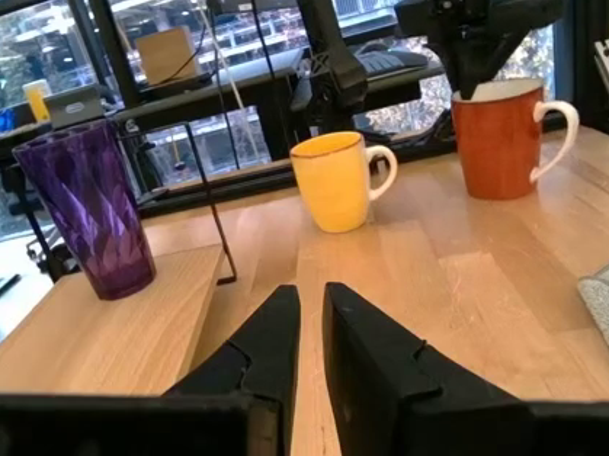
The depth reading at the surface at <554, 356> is 12 in.
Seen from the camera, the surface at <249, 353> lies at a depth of 3 in.
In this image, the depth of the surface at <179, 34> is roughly 48 in.
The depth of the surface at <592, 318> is 13 in.
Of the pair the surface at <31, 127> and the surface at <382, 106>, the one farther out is the surface at <31, 127>.
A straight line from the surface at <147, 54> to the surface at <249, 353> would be 52 in long.
